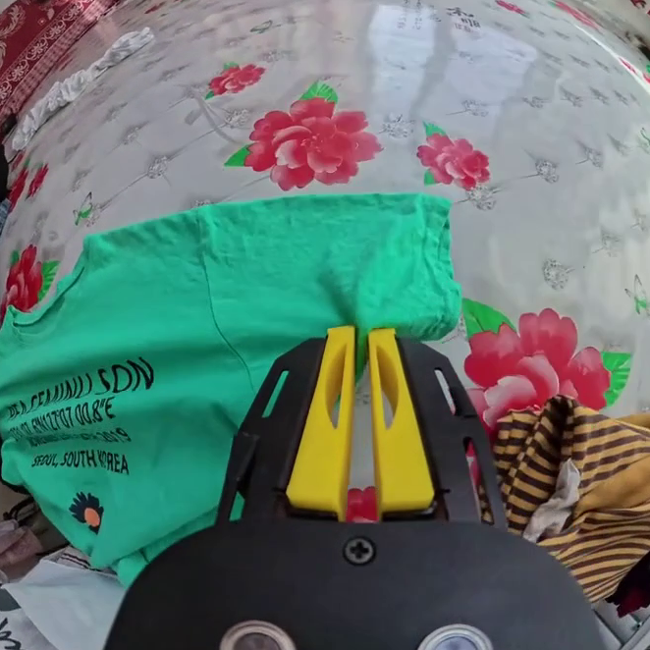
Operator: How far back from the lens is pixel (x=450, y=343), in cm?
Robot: about 22.2 centimetres
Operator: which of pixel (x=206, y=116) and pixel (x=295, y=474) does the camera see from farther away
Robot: pixel (x=206, y=116)
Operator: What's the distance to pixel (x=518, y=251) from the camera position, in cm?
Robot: about 22.5 centimetres
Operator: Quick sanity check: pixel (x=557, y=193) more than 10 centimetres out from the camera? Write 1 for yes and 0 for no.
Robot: 1
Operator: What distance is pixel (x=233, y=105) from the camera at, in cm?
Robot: about 27.9 centimetres
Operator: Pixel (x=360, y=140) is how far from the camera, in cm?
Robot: about 25.4 centimetres
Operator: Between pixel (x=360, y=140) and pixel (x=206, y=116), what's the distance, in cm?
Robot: about 20.5 centimetres
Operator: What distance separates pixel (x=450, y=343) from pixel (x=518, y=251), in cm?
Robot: about 12.1 centimetres
